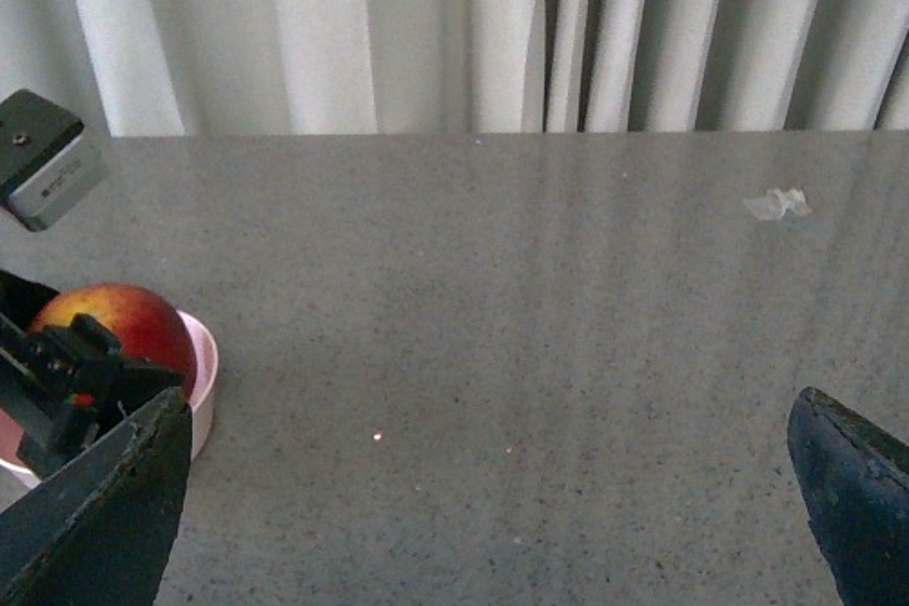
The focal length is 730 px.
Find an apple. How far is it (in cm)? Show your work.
Pixel: (149, 329)
Endpoints: (57, 297), (194, 355)
Span in pixels = sqrt((194 - 57)^2 + (355 - 297)^2) = 149 px
Actual span: about 6.9 cm
Distance = focal length * actual span / span in pixels = 730 * 6.9 / 149 = 33.8 cm
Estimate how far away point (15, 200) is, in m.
0.24
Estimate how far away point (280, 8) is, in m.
0.64
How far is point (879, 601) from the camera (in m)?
0.08
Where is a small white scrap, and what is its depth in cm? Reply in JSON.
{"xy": [775, 202], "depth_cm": 59.7}
